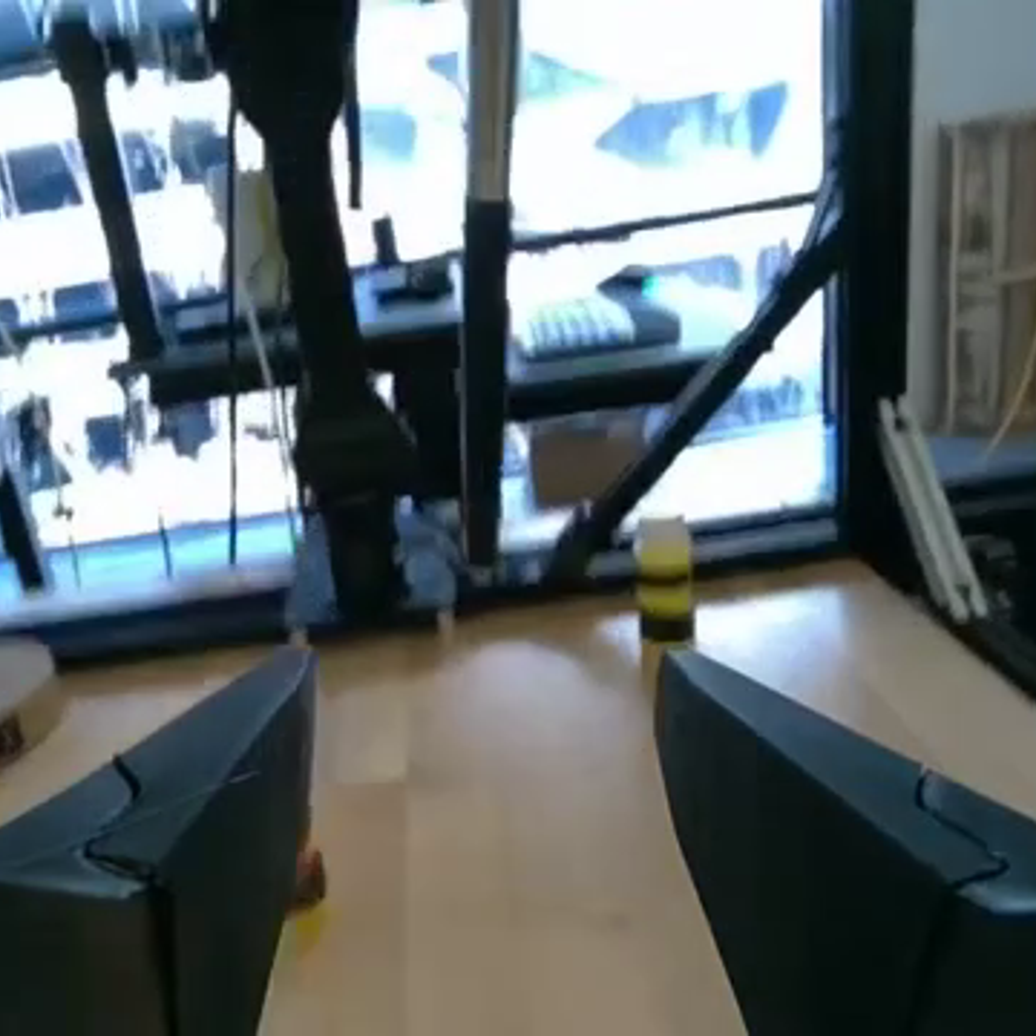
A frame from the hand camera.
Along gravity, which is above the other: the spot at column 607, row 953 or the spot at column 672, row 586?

The spot at column 672, row 586

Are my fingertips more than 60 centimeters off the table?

No

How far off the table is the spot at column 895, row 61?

31.6 centimeters

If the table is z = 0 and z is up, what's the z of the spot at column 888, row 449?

7.9 centimeters

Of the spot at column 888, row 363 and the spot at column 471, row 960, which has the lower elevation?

The spot at column 471, row 960

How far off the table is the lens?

30.8 centimeters

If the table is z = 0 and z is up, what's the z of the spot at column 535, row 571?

1.8 centimeters

